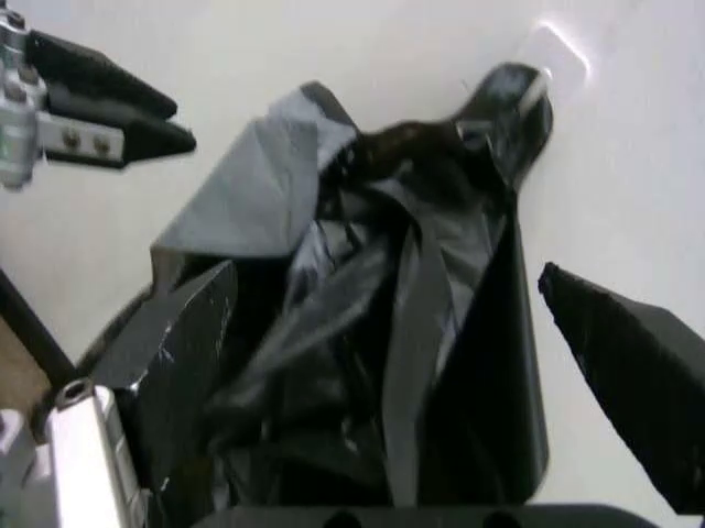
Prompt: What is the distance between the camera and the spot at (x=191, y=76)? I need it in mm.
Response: 380 millimetres

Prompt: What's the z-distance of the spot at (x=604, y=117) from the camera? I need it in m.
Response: 0.267 metres

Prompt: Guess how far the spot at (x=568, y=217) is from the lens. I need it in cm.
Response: 28.4 centimetres

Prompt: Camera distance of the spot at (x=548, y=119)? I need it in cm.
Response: 25.7 centimetres

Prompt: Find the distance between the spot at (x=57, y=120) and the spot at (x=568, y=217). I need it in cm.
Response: 33.5 centimetres

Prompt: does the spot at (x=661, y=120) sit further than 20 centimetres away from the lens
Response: yes

